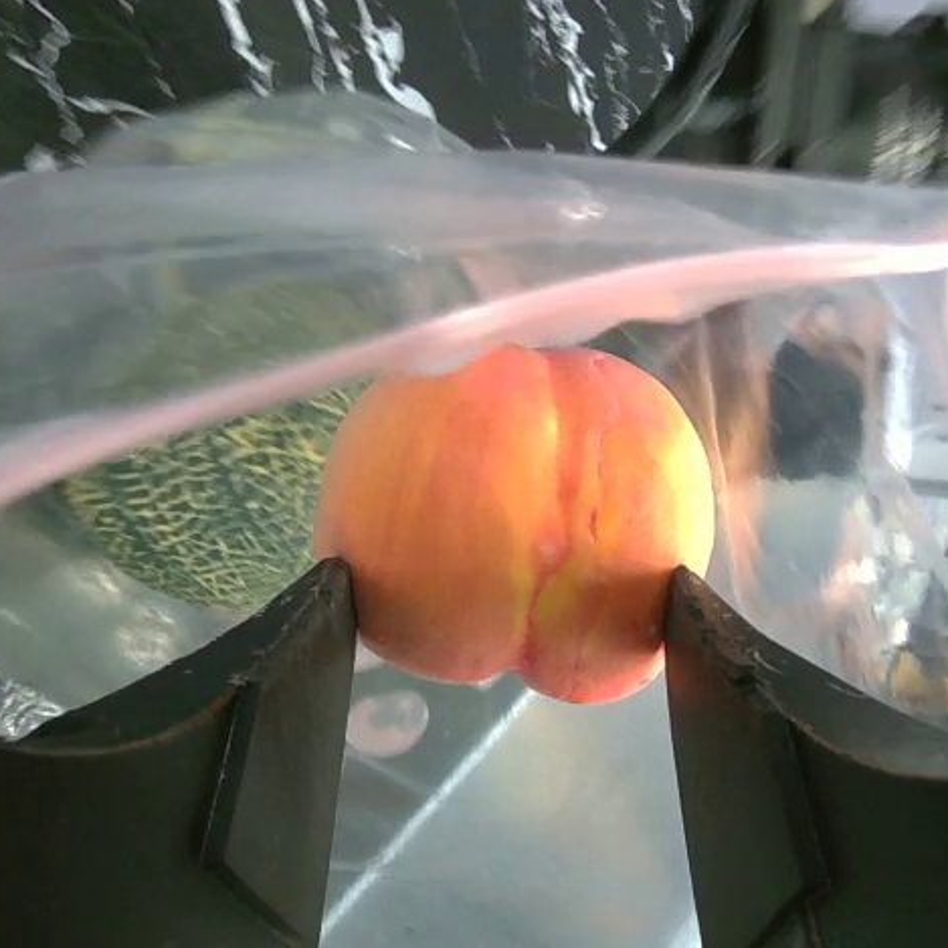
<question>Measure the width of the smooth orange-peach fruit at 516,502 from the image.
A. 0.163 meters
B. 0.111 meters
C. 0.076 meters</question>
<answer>C. 0.076 meters</answer>
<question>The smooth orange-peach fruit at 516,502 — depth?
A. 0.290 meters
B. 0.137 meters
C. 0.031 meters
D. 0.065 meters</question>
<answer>B. 0.137 meters</answer>
